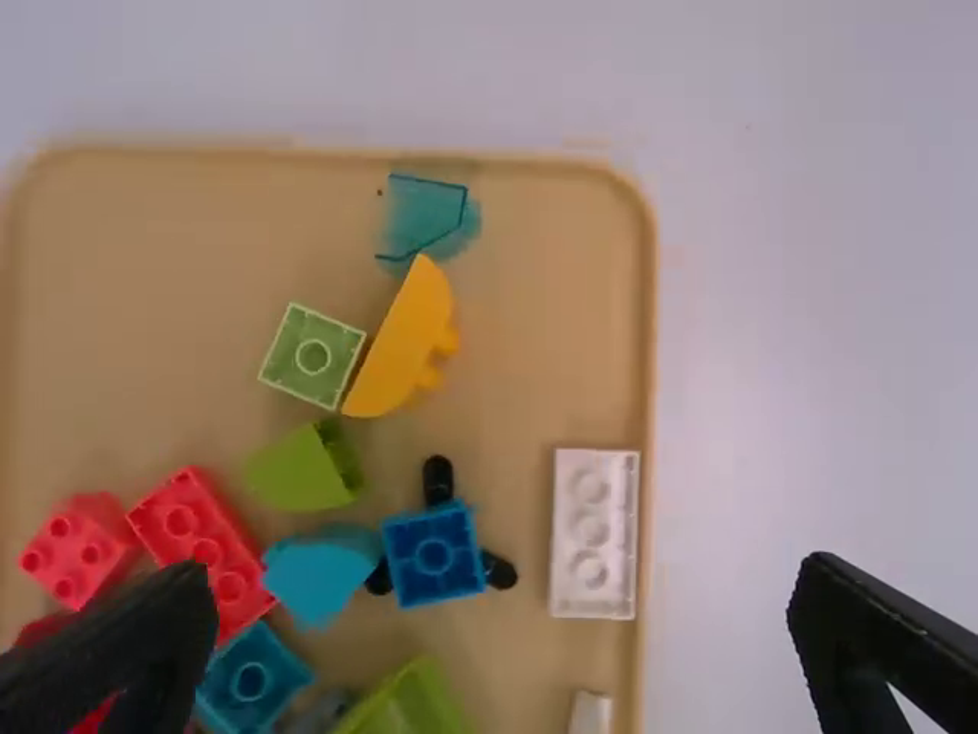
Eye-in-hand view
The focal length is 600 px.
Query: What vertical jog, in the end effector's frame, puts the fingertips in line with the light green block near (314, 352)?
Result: Down: 2.0 cm
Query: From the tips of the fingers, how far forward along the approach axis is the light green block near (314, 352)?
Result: About 13.7 cm
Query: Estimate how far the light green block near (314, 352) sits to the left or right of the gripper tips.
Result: Left: 7.2 cm
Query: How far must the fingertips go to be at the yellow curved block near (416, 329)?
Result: About 13.6 cm
